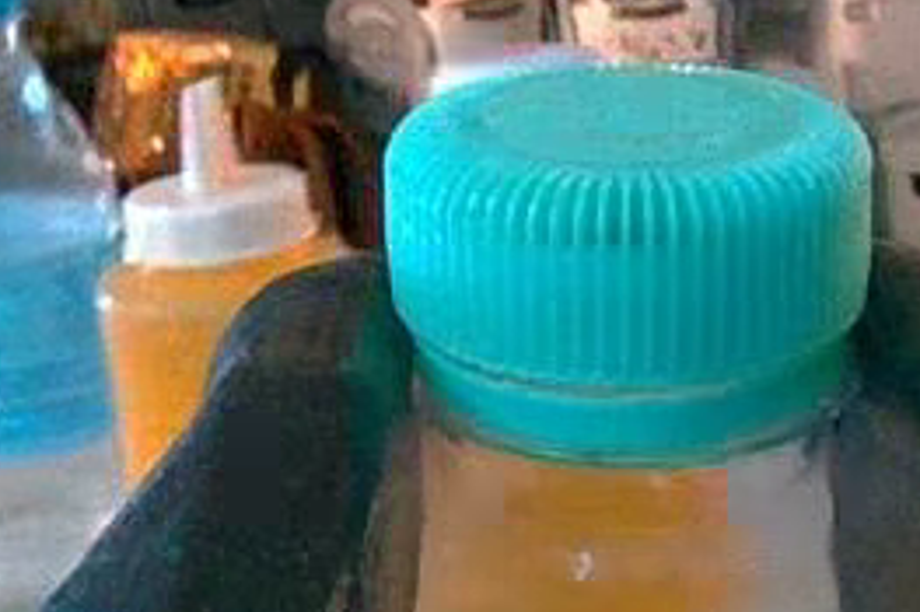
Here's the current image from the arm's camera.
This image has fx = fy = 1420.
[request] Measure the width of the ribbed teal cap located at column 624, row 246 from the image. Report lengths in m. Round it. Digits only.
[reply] 0.03
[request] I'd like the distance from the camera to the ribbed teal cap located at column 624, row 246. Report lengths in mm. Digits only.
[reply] 78
